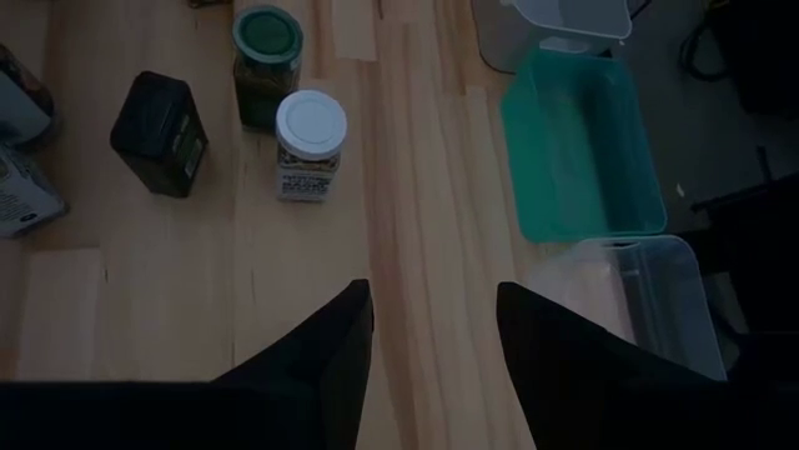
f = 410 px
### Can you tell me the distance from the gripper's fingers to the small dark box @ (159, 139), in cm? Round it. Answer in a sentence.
Measured from the fingertips, the small dark box @ (159, 139) is 23 centimetres away.

